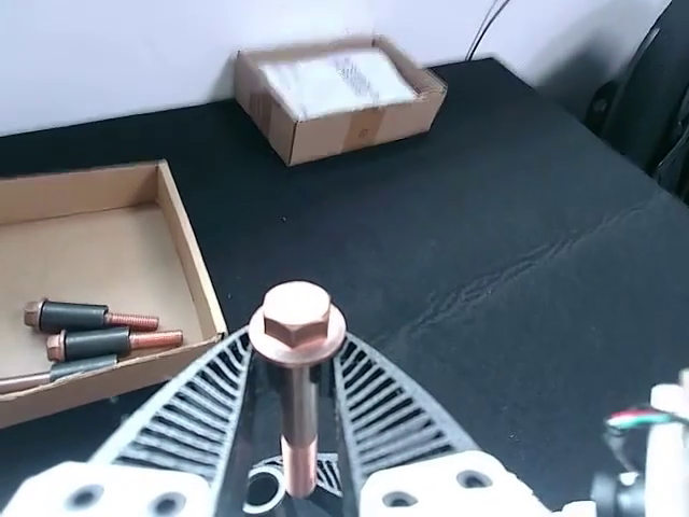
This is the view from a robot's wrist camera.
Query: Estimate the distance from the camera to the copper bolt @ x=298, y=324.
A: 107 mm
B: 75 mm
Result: A
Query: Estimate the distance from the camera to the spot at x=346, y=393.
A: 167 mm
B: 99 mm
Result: B
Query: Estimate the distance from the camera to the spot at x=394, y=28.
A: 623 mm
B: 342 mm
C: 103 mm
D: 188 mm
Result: A
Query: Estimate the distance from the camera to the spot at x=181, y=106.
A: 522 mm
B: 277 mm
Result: A
